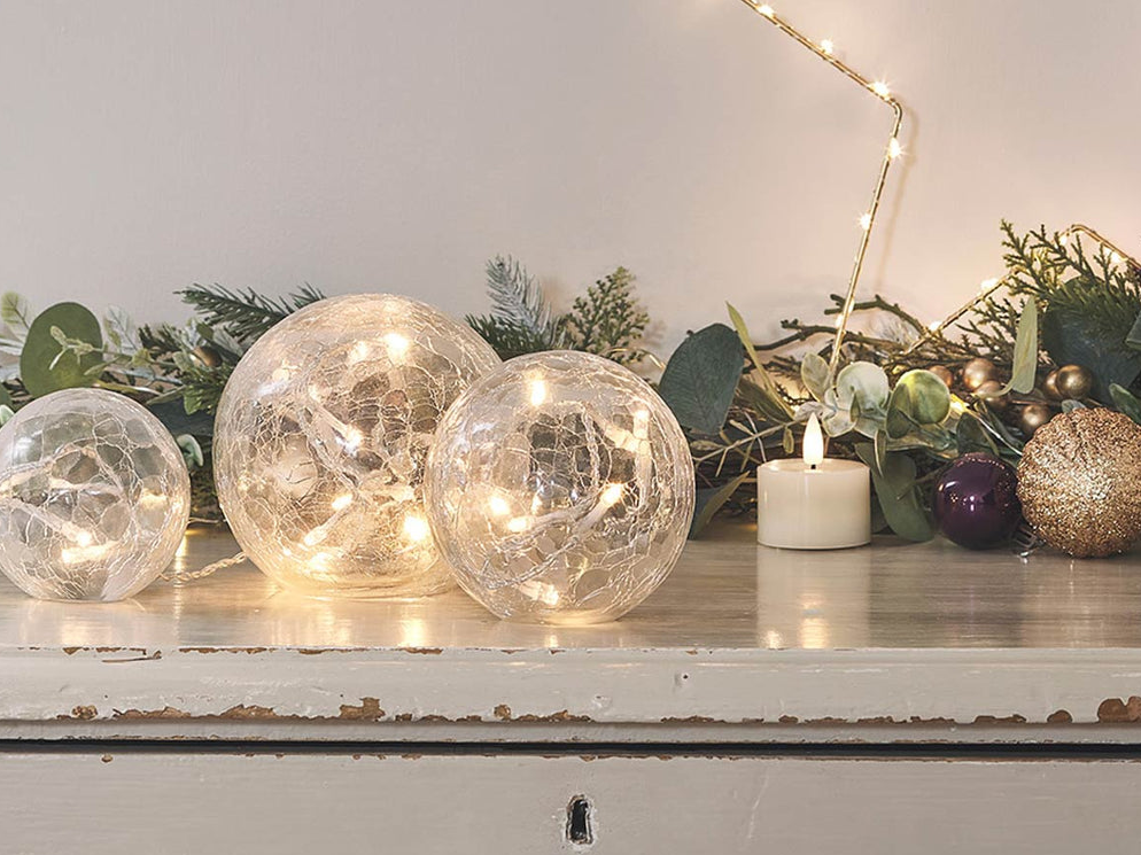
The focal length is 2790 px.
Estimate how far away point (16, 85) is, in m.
1.629
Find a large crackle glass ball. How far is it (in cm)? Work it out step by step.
Location: (342, 442)
Endpoints: (303, 589), (380, 295)
Size in the image = √((380 − 303)² + (589 − 295)²) = 304 px
Real size ≈ 14.9 cm
Depth = focal length × real size / size in the image = 2790 × 14.9 / 304 = 136.7 cm
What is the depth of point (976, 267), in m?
1.651
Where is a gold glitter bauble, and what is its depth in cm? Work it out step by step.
Location: (1091, 482)
Endpoints: (1084, 557), (1097, 410)
Size in the image = √((1097 − 1084)² + (557 − 410)²) = 148 px
Real size ≈ 7.7 cm
Depth = focal length × real size / size in the image = 2790 × 7.7 / 148 = 145.2 cm
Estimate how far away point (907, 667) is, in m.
1.280
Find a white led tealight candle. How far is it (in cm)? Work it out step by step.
Location: (814, 499)
Endpoints: (757, 495), (870, 503)
Size in the image = √((870 − 757)² + (503 − 495)²) = 113 px
Real size ≈ 6.1 cm
Depth = focal length × real size / size in the image = 2790 × 6.1 / 113 = 150.6 cm
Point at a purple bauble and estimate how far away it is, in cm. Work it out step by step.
Location: (977, 502)
Endpoints: (972, 452), (983, 546)
Size in the image = √((983 − 972)² + (546 − 452)²) = 95 px
Real size ≈ 5.0 cm
Depth = focal length × real size / size in the image = 2790 × 5.0 / 95 = 146.8 cm
